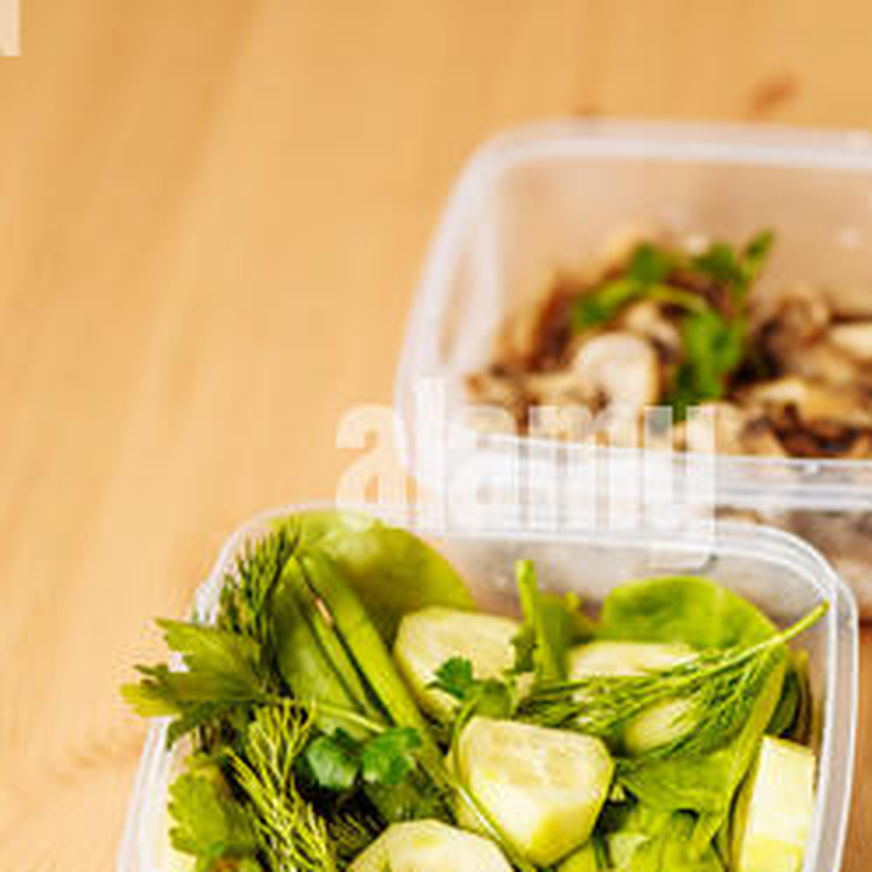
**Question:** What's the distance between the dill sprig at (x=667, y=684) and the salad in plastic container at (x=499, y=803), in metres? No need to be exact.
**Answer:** 0.04 metres

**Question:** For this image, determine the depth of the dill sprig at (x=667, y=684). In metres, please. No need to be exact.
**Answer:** 0.65 metres

